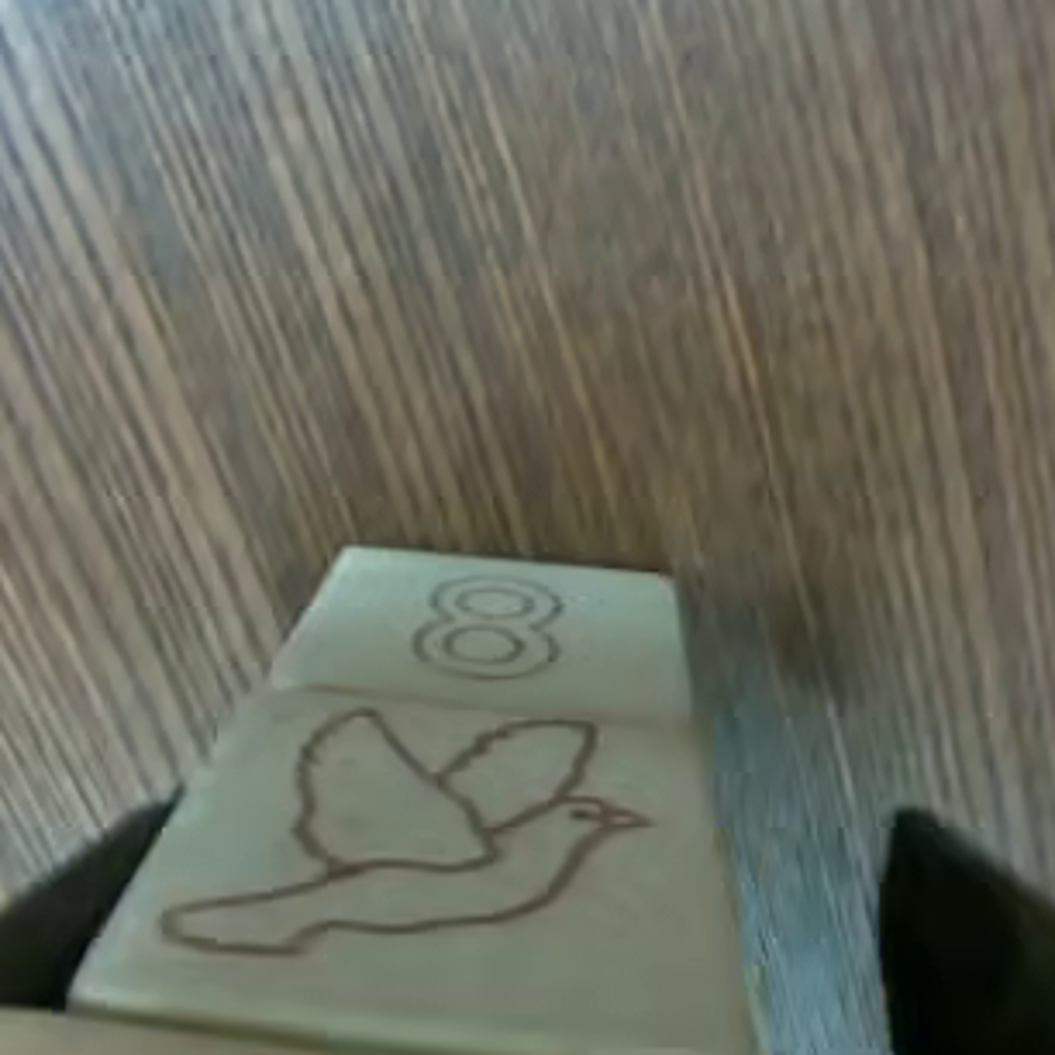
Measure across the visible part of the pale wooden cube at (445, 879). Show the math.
Real size ≈ 3.4 cm
Edges: (153, 851), (733, 907)
Size in the image = √((733 − 153)² + (907 − 851)²) = 583 px
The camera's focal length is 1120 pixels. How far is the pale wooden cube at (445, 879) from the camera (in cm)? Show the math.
Depth = focal length × real size / size in the image = 1120 × 3.4 / 583 = 6.5 cm
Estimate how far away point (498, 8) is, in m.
0.092
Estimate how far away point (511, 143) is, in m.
0.095
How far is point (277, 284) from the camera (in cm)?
9.9
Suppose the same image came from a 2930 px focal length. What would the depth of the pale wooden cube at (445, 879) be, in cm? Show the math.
Depth = focal length × real size / size in the image = 2930 × 3.4 / 583 = 17.1 cm
